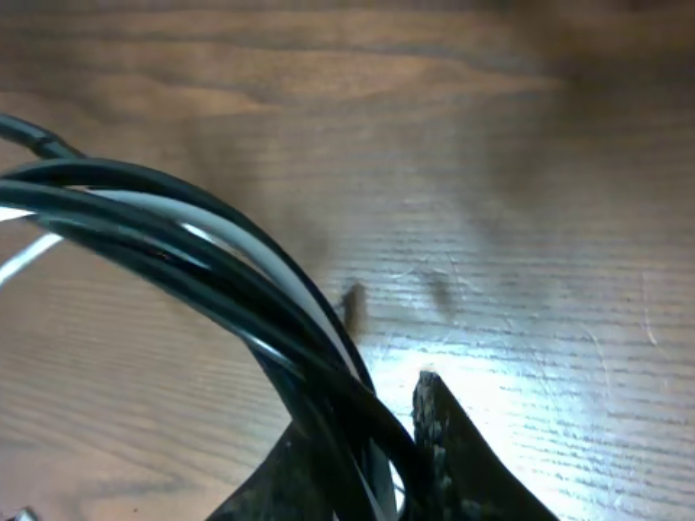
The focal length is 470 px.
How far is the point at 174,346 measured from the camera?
0.753ft

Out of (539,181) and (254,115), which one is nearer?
(539,181)

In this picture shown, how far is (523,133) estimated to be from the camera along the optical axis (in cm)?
15.0

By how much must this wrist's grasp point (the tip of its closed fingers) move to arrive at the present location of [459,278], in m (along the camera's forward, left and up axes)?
(0.073, -0.036, 0.028)

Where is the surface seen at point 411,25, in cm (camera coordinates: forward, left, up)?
(15.7, -2.2, 8.0)

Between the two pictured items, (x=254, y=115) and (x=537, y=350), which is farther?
(x=254, y=115)

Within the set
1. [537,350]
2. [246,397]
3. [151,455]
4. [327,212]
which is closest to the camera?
[537,350]

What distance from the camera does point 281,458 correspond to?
70 millimetres

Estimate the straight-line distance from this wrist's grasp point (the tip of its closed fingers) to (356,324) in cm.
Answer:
9.4

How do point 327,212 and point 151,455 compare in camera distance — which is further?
point 151,455

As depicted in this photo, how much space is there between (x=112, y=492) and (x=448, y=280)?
9.20 inches

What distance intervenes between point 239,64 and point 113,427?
0.201 metres

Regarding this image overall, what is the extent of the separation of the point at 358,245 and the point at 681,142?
0.360ft

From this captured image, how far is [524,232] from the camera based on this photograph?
15.6cm

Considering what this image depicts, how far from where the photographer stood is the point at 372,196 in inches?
6.88

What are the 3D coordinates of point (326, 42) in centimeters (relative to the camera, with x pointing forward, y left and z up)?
(17.1, 0.7, 7.9)

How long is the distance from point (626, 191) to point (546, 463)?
0.100 metres

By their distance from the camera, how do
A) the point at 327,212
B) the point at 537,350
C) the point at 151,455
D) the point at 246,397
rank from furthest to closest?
the point at 151,455 → the point at 246,397 → the point at 327,212 → the point at 537,350

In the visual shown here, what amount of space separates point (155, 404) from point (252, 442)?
58 millimetres

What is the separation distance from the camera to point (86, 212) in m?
0.077

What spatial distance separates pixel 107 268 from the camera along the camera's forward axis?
23.7cm

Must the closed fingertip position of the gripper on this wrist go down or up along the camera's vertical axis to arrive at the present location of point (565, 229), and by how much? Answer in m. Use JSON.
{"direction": "up", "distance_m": 0.045}

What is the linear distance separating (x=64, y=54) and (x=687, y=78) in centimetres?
25.0

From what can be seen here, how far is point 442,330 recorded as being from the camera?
174 millimetres

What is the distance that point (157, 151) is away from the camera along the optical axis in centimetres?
21.1

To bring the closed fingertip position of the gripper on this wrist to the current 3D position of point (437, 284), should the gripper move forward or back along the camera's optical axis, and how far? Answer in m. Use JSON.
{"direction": "forward", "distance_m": 0.077}

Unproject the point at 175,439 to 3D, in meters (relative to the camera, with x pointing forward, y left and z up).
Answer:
(0.242, 0.087, -0.091)
